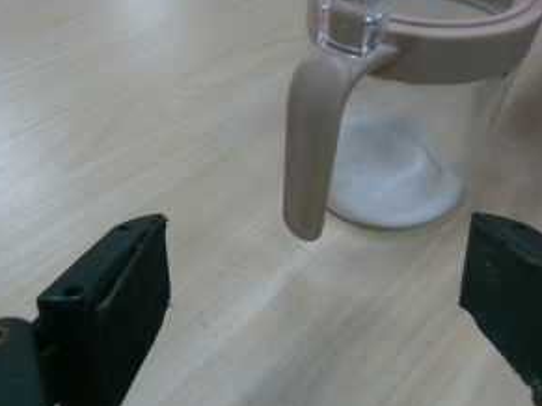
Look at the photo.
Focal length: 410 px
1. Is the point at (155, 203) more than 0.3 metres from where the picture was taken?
no
